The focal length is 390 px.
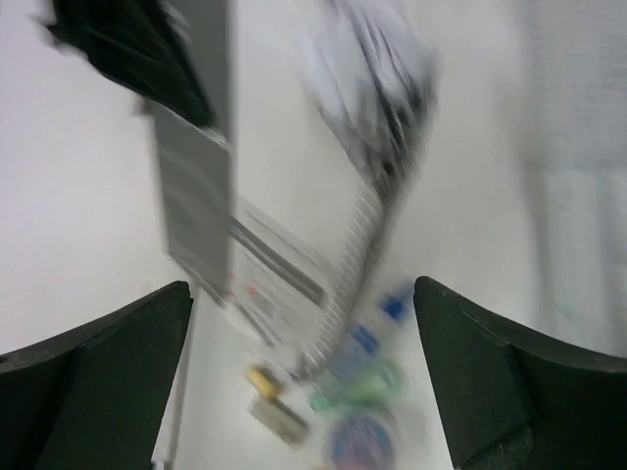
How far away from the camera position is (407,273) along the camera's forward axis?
377mm

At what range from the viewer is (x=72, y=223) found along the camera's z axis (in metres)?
0.480

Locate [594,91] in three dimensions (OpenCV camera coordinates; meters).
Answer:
(0.278, -0.146, 0.382)

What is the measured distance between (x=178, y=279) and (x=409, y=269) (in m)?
0.247

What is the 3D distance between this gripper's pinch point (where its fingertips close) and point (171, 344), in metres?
0.050

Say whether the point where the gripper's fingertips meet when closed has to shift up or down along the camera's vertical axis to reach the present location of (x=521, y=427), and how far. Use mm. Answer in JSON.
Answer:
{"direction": "down", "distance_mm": 17}

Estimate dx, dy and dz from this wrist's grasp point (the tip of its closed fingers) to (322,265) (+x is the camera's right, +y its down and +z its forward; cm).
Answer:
(1.3, 0.9, 24.8)

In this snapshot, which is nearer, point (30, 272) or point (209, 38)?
point (209, 38)

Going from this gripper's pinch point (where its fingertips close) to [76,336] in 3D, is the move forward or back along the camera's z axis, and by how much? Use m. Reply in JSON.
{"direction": "back", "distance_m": 0.058}

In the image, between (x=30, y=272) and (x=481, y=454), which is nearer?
(x=481, y=454)

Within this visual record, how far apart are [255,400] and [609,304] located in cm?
33.3

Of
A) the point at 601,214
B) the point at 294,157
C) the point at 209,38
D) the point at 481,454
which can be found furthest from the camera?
the point at 294,157

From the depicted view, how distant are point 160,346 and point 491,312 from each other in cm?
9.8

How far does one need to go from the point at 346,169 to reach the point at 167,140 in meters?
0.202

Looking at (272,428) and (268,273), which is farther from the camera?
(272,428)

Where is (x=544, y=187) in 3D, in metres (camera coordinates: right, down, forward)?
(0.220, -0.048, 0.370)

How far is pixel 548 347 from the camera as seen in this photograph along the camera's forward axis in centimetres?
8.0

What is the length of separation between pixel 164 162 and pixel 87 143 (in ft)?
0.977

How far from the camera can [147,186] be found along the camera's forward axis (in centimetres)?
46.9

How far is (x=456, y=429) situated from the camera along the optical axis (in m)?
0.107

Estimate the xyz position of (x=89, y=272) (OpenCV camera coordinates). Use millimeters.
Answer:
(-267, 41, 454)

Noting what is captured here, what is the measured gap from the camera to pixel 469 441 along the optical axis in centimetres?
9.7

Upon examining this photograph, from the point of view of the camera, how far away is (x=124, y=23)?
0.647 ft

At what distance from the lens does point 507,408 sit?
7.8 cm

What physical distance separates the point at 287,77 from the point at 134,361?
42.9cm

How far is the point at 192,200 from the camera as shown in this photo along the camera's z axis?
0.292 m

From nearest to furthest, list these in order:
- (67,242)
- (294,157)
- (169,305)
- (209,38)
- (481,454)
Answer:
(481,454)
(169,305)
(209,38)
(294,157)
(67,242)
